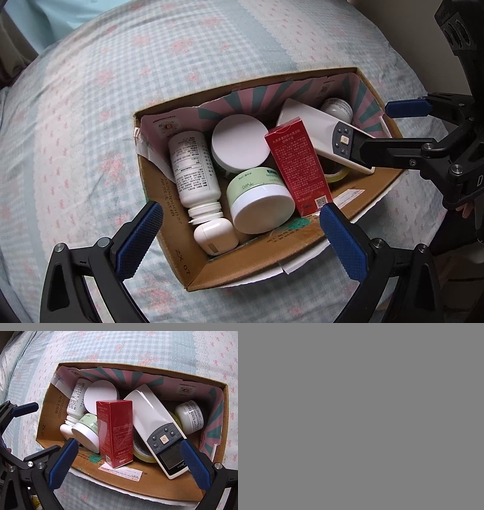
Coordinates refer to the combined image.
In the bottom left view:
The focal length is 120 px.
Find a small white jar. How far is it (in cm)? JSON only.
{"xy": [189, 417], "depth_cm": 16.9}
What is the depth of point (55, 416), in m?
0.226
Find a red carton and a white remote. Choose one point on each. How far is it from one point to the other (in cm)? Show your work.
Red carton: at (115, 432), depth ≈ 16.9 cm
White remote: at (156, 428), depth ≈ 17.2 cm
Difference in the image plane ≈ 5.9 cm
Depth difference = 17.2 - 16.9 = 0.3 cm
Total distance = √(difference in the image plane² + depth difference²) = √(5.9² + 0.3²) = 5.9 cm
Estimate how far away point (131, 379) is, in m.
0.197
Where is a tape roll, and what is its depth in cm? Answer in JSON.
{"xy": [142, 452], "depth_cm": 18.9}
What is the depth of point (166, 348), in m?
0.261
